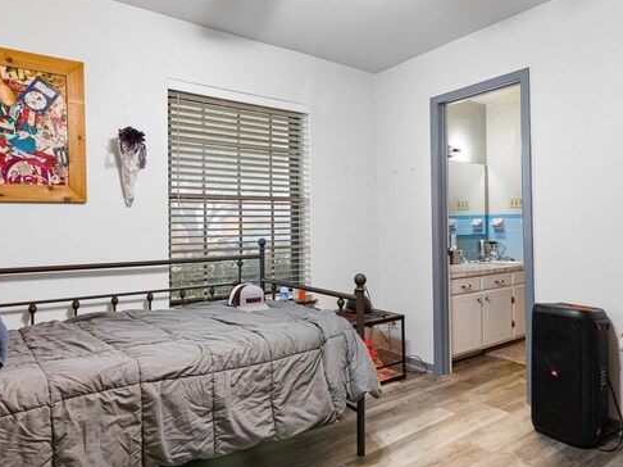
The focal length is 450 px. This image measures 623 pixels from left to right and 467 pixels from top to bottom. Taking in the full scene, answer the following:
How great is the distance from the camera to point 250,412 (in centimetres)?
170

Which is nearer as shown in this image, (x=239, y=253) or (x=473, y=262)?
(x=239, y=253)

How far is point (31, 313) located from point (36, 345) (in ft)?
2.18

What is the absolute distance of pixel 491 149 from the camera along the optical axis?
4745mm

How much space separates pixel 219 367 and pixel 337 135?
2.39m

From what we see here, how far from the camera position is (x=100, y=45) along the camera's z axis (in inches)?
96.8

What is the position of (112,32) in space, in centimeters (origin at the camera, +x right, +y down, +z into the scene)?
(-115, -116, 249)

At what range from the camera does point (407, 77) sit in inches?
141

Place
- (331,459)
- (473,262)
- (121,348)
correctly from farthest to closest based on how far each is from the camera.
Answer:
(473,262) > (331,459) > (121,348)

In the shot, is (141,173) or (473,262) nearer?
(141,173)

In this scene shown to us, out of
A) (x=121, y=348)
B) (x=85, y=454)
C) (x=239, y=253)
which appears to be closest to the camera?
(x=85, y=454)

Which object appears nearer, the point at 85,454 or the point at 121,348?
the point at 85,454

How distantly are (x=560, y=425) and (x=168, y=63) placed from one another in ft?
9.84

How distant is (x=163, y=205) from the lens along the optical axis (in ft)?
8.87

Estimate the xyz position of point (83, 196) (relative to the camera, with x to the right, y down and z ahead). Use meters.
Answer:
(-1.26, -0.20, 2.41)

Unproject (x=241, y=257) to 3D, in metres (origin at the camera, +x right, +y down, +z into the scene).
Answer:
(-0.48, 0.16, 3.01)

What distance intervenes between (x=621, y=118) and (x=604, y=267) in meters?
0.80

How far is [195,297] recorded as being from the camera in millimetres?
2893

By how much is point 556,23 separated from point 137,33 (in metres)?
2.49

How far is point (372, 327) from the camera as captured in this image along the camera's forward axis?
12.2 feet

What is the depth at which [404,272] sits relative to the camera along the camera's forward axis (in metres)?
3.66

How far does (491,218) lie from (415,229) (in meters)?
1.62

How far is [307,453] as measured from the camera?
223 centimetres
